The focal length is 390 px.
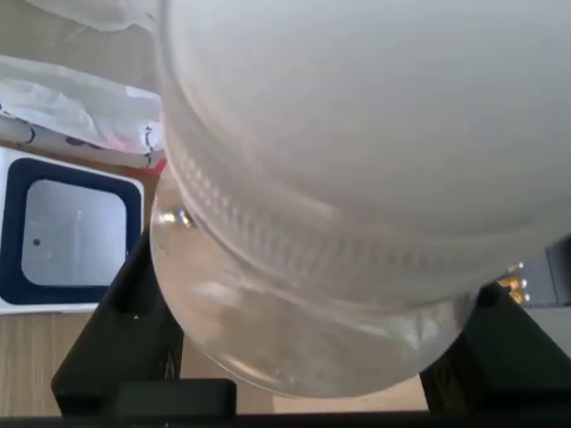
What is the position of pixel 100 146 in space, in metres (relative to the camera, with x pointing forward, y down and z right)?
(0.259, -0.047, -0.128)

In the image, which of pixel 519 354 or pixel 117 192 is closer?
pixel 519 354

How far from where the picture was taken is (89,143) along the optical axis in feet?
0.87

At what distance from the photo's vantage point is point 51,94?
0.751 ft

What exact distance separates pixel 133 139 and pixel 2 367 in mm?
176

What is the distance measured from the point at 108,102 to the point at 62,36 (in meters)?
0.09

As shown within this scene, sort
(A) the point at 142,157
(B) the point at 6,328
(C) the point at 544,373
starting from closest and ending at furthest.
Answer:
(C) the point at 544,373 < (B) the point at 6,328 < (A) the point at 142,157

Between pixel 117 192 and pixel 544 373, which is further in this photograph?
pixel 117 192

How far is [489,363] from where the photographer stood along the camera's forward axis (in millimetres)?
73

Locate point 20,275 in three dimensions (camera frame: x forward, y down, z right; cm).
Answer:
(20.1, 3.4, -14.5)

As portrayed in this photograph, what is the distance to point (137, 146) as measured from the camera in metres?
0.28

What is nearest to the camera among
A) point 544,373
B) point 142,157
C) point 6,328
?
point 544,373

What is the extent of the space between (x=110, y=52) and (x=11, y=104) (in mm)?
150

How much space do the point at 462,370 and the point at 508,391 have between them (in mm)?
10

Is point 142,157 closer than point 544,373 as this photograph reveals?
No

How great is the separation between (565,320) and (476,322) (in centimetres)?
245.6

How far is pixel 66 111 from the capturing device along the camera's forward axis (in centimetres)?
23.7

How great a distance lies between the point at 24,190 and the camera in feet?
0.69

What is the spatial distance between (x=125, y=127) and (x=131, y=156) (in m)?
0.03

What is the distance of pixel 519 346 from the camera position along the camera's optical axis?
3.00 inches

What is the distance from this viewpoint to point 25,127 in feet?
0.78

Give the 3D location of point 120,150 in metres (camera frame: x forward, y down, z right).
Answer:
(0.270, -0.046, -0.118)

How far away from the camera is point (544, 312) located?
2.13 metres
